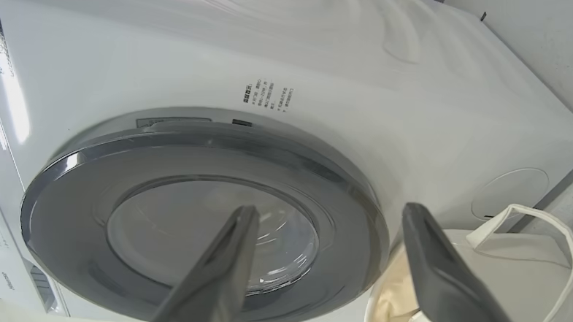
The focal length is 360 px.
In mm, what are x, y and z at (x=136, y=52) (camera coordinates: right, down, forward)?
(-140, -102, 356)

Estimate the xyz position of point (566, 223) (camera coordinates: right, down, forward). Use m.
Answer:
(0.406, 0.091, 0.473)

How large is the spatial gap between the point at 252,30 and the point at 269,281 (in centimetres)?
43.4

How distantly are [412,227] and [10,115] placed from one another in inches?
17.91

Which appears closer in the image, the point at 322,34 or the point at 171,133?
the point at 171,133

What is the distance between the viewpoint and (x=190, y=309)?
76 millimetres

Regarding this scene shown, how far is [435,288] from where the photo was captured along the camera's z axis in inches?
3.10

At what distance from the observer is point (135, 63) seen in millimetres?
363

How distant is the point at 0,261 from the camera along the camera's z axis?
0.62 meters

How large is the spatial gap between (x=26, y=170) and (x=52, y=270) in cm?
16.1

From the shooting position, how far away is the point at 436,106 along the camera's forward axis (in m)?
0.39

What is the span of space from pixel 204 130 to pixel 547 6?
620 millimetres

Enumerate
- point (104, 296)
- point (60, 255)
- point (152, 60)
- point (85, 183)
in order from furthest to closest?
point (104, 296)
point (60, 255)
point (85, 183)
point (152, 60)

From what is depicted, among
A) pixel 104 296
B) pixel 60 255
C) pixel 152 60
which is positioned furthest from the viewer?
pixel 104 296

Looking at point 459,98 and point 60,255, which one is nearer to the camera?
point 459,98

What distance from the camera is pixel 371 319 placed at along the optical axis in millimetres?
608

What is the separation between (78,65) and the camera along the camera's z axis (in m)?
0.36

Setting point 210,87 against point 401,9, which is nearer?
point 210,87

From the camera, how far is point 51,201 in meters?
0.44

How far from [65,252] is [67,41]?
1.002 ft

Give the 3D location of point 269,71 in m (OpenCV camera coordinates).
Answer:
(-0.017, -0.089, 0.365)

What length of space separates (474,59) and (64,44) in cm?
53.0

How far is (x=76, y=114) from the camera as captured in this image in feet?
1.32
